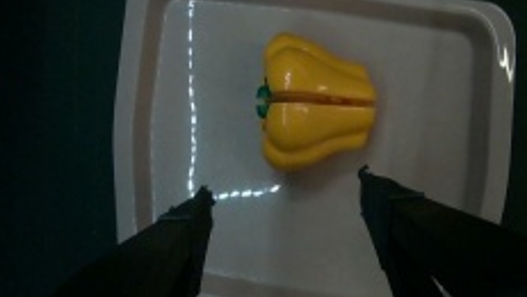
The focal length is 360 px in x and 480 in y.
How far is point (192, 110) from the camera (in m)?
0.214
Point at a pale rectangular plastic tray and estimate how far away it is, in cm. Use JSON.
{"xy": [297, 247], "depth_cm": 21.8}
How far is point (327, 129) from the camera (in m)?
0.183
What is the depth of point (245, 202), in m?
0.218
